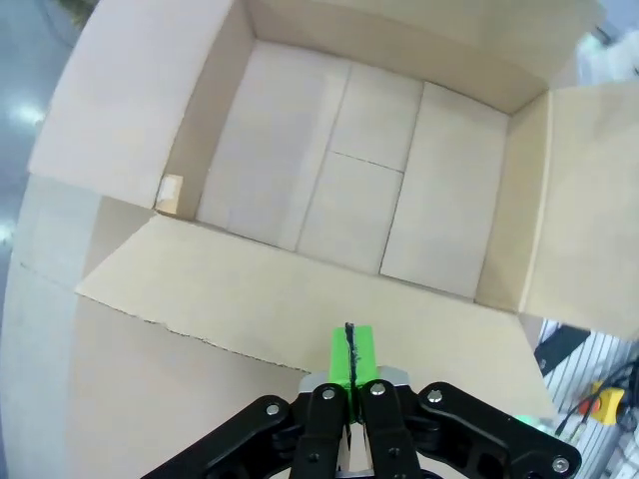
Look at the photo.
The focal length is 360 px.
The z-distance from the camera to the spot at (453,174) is 41.0 cm.
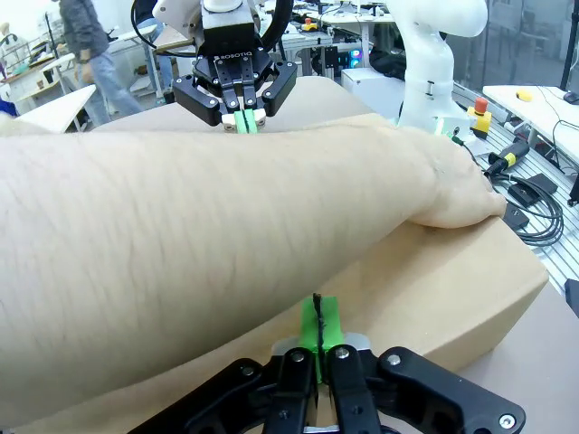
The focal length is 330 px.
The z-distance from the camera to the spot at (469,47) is 274.9 cm.
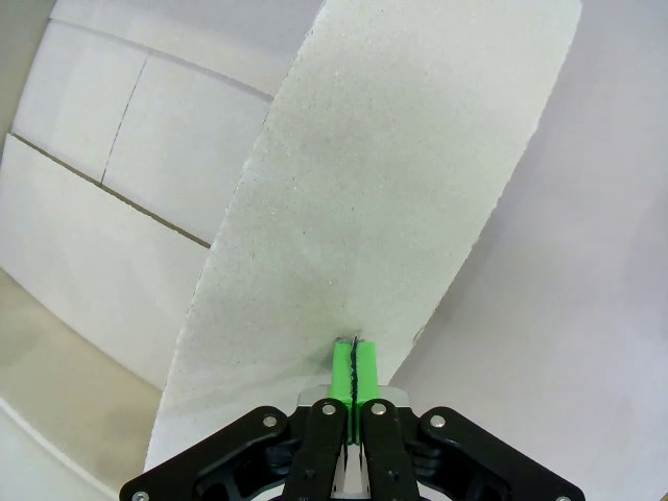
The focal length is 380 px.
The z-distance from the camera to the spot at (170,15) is 18.6 cm.
